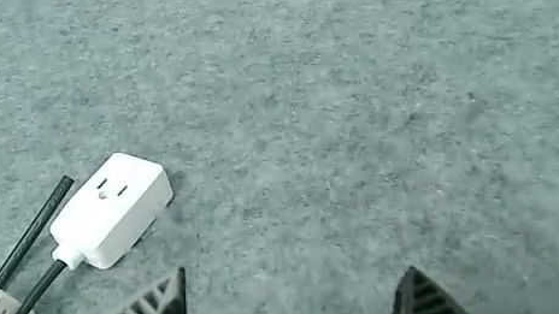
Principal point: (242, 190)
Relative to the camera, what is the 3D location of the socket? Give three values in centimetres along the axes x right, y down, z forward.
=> (-5.2, 0.7, 22.0)
